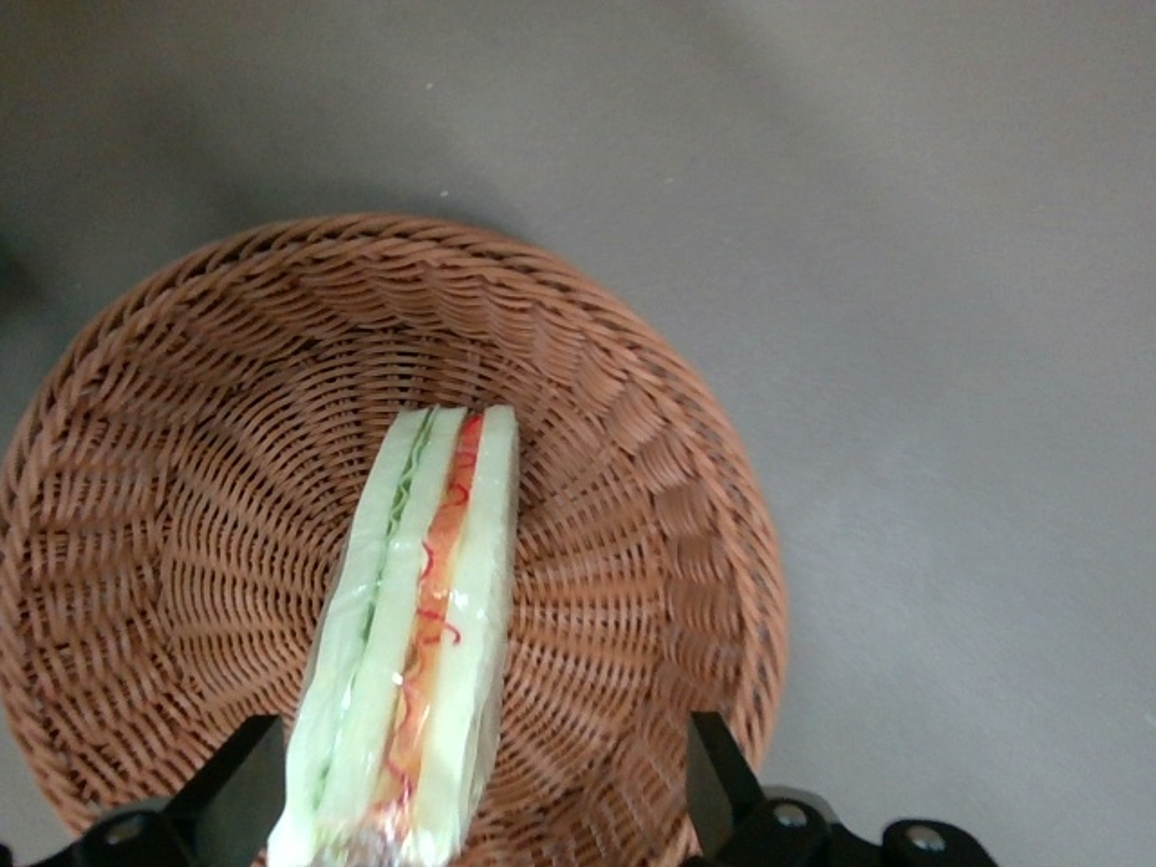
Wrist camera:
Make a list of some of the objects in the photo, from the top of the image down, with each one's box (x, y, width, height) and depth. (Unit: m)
brown wicker basket: [0, 215, 786, 652]; 0.285 m
wrapped sandwich: [267, 406, 250, 461]; 0.196 m

